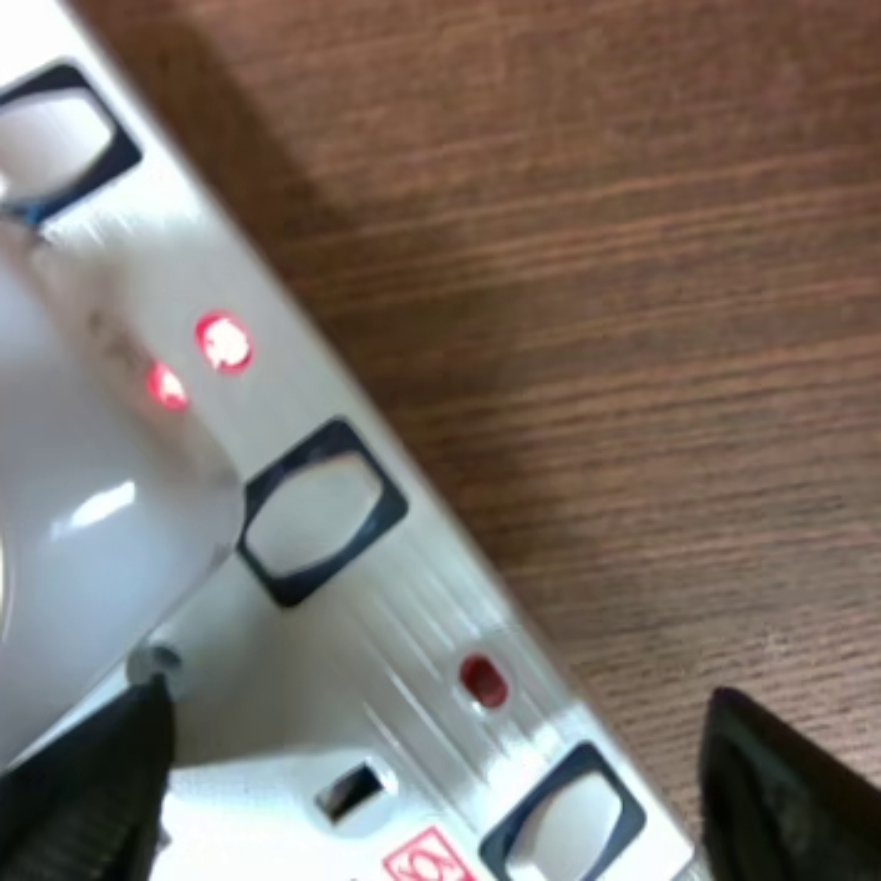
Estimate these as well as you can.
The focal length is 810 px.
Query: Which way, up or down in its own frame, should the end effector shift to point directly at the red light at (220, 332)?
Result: Up.
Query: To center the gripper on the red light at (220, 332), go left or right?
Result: Left.
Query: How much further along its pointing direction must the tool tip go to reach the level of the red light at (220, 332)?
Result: 2.1 cm.
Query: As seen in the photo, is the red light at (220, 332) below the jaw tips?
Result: No.
